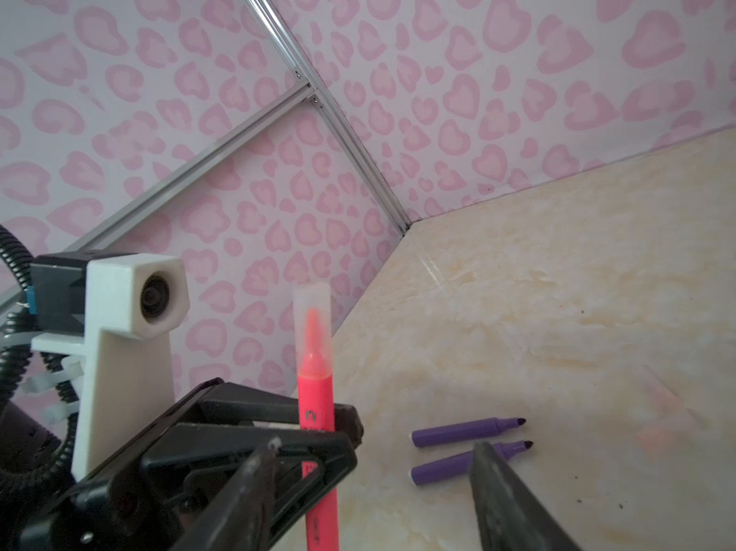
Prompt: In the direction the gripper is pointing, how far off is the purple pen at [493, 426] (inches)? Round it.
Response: 6 inches

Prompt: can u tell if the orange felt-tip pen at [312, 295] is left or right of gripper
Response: left

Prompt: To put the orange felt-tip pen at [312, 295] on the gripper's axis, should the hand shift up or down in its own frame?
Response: up

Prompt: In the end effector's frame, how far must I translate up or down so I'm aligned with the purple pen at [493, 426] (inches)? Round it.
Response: 6 inches down

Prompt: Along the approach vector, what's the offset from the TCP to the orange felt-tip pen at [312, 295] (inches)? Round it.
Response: 2 inches

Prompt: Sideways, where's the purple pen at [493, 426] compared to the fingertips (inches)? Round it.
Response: 5 inches right

